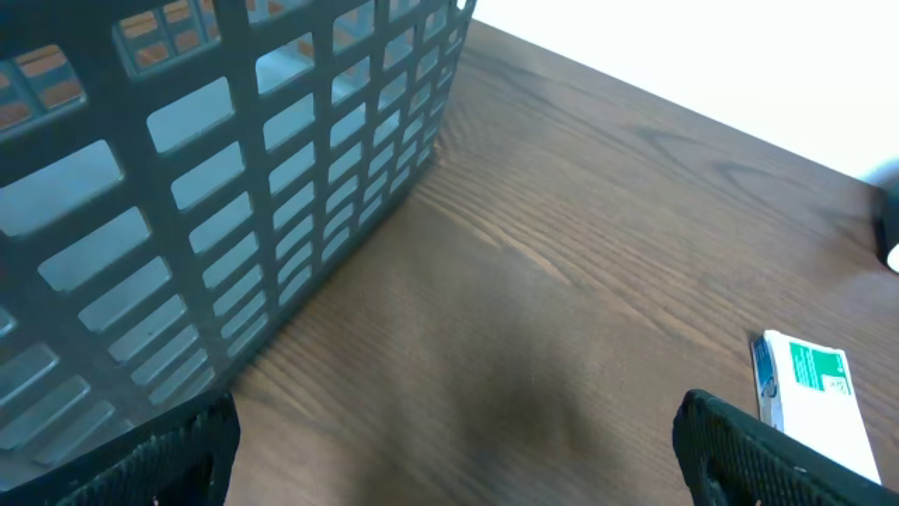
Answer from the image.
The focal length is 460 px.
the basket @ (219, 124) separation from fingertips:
10.4 centimetres.
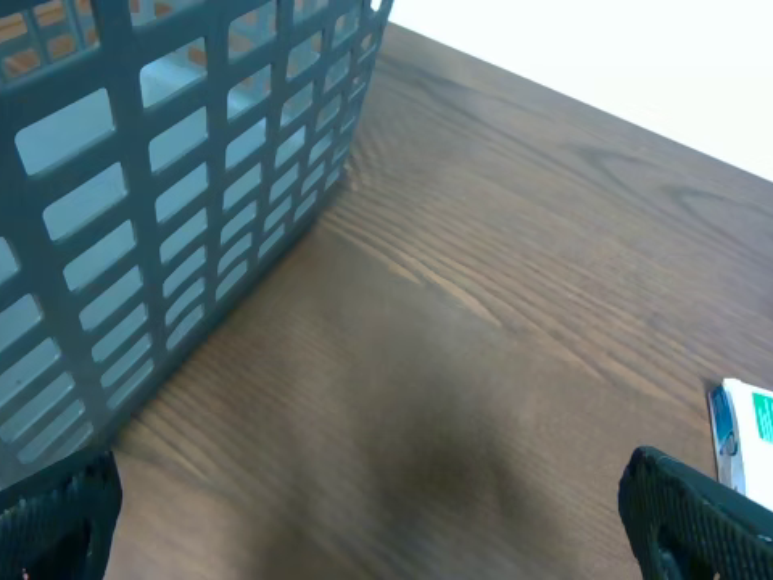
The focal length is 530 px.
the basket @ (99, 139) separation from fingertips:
10.5 centimetres.
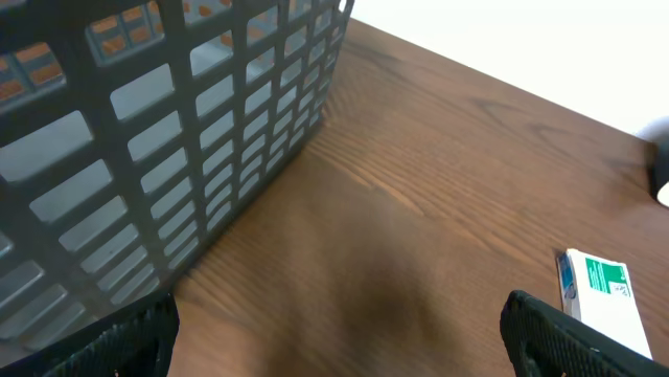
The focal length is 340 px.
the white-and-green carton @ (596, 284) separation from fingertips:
31.5 centimetres.
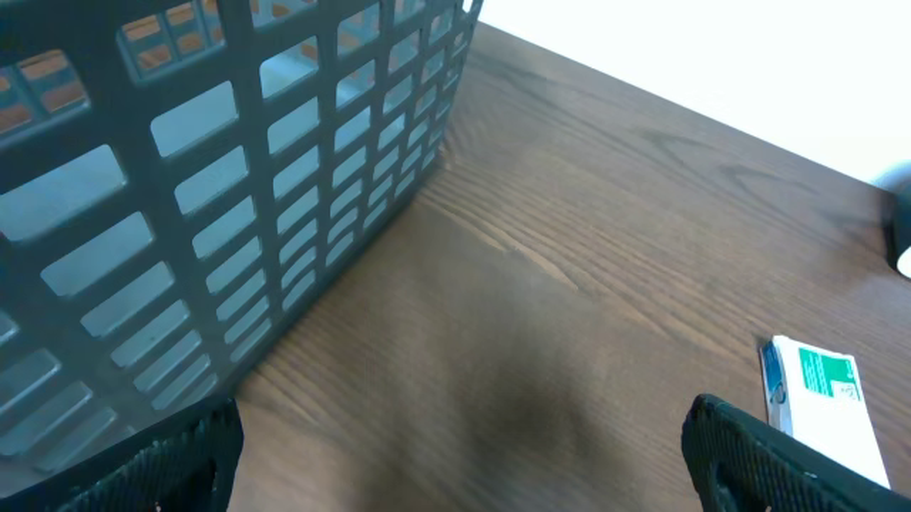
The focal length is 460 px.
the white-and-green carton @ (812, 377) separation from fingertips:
31.8 centimetres.
